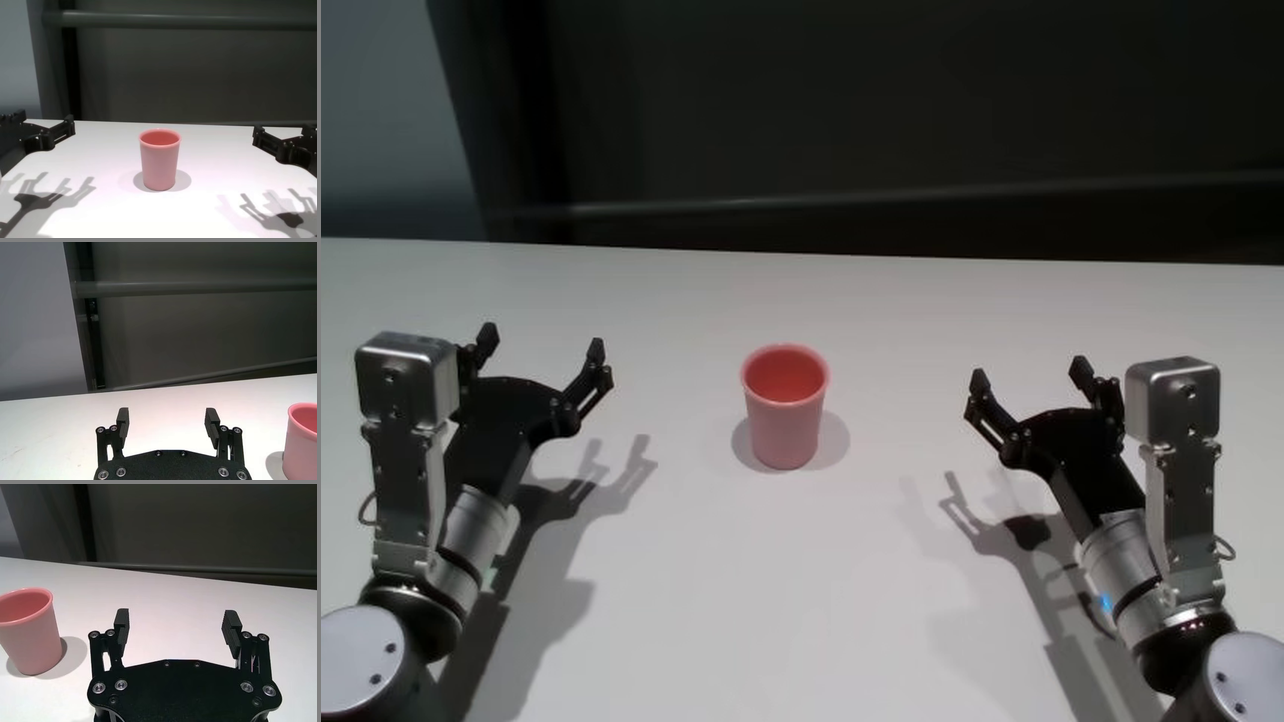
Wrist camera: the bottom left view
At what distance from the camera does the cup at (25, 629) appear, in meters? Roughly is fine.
0.22 meters
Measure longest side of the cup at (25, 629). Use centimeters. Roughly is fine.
10 centimeters
